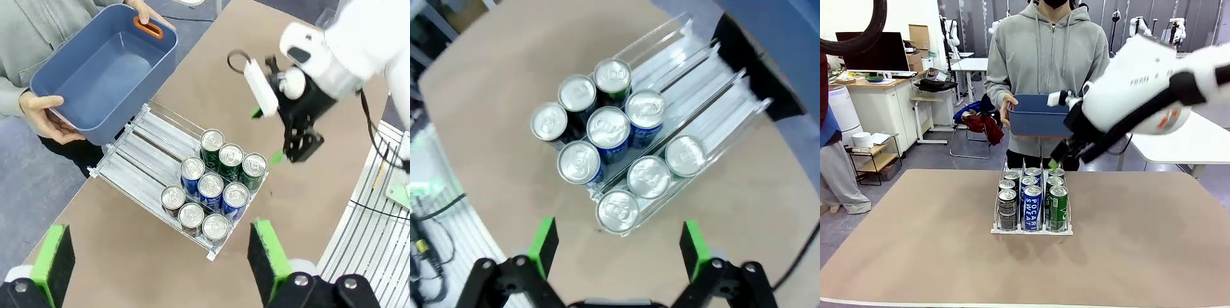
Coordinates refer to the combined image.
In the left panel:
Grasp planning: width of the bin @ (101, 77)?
Approx. 273 mm
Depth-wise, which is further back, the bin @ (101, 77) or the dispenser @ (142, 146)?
The dispenser
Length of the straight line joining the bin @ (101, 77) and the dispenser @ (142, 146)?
Approx. 220 mm
